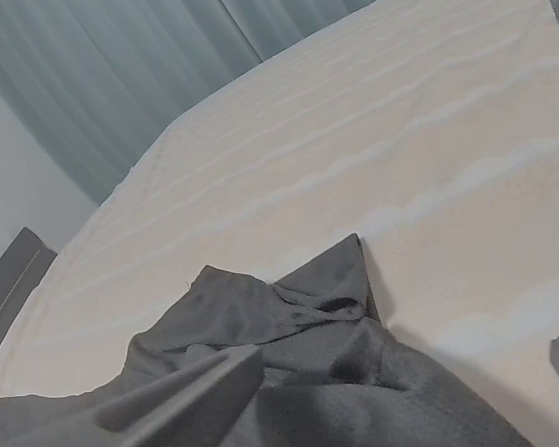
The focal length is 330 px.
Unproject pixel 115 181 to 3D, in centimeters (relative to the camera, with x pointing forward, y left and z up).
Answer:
(213.8, 105.3, 24.1)

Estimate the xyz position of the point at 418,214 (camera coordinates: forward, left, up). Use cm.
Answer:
(14.7, -6.4, 0.3)

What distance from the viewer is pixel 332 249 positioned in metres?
0.160

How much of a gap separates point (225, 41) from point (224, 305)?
1410 millimetres

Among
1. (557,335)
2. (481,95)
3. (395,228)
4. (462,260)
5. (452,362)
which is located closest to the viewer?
(557,335)

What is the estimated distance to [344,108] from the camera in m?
0.300

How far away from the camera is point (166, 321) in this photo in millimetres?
196

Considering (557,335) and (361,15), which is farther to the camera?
(361,15)

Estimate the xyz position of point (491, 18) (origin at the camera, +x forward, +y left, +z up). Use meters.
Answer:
(0.253, -0.205, 0.213)

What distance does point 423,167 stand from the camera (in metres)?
0.167

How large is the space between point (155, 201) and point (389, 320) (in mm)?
439

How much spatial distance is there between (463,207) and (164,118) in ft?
5.861

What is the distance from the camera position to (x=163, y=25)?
134.8cm

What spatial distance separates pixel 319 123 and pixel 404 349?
25.1cm

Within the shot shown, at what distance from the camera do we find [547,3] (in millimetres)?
204

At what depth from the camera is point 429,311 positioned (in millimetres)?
112

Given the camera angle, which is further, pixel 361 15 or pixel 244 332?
pixel 361 15

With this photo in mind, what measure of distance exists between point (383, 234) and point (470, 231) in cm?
4.4

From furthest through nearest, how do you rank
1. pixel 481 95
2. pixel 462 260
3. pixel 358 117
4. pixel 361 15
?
1. pixel 361 15
2. pixel 358 117
3. pixel 481 95
4. pixel 462 260

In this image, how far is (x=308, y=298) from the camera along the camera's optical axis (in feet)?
0.478

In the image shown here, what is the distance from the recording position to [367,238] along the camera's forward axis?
159 millimetres

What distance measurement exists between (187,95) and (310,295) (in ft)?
5.313

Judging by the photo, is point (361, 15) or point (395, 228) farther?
point (361, 15)
